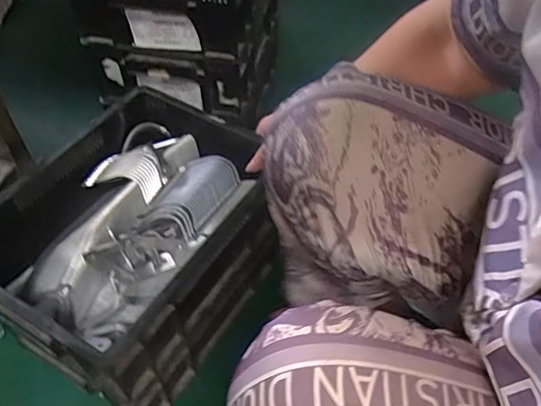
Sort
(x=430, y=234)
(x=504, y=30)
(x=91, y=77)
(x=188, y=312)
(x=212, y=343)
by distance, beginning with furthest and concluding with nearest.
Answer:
(x=91, y=77)
(x=212, y=343)
(x=188, y=312)
(x=430, y=234)
(x=504, y=30)

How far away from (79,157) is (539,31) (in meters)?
0.540

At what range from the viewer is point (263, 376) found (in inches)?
10.15

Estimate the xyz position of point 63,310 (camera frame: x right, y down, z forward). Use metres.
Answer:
(-0.232, 0.121, 0.572)

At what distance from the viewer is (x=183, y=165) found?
68.9 centimetres

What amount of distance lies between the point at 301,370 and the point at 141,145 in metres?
0.509

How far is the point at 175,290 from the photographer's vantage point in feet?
1.702

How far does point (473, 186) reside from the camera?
1.136 feet

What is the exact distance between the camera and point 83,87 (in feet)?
4.030

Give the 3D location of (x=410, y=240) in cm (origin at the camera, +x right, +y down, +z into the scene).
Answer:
(9.8, 2.6, 35.1)

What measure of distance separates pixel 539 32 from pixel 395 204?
0.125 metres

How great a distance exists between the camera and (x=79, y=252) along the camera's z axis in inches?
23.62

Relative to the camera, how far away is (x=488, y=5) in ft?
1.061

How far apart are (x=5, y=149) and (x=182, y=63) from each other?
26.7cm

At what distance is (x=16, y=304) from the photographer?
49.2 cm

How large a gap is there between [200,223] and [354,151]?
1.125 ft

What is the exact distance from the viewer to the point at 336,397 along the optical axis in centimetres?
23.8

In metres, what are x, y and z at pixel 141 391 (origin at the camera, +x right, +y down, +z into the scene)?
(-0.141, 0.206, 0.549)

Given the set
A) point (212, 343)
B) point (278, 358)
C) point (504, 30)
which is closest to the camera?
point (278, 358)

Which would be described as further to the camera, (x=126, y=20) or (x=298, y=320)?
(x=126, y=20)

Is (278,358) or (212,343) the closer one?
(278,358)

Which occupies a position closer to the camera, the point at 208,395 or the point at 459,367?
the point at 459,367

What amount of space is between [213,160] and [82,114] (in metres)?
0.546
